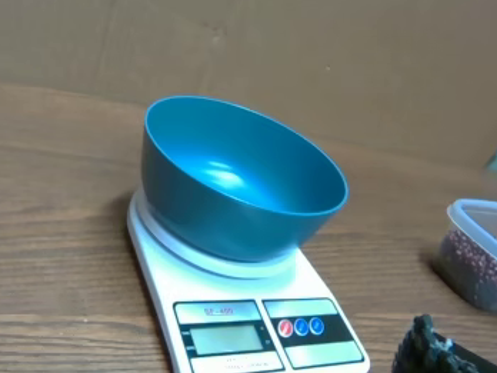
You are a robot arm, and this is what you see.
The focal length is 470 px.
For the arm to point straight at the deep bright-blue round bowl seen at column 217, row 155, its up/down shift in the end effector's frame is 9.5 centimeters down.
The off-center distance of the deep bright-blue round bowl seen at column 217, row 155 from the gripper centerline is 3.2 centimeters right.
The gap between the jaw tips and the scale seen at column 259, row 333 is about 23.9 centimeters.
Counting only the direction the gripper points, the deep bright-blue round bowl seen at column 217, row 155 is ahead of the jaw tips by 33.6 centimeters.
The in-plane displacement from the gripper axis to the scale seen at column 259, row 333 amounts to 5.2 centimeters right and 15.9 centimeters down.
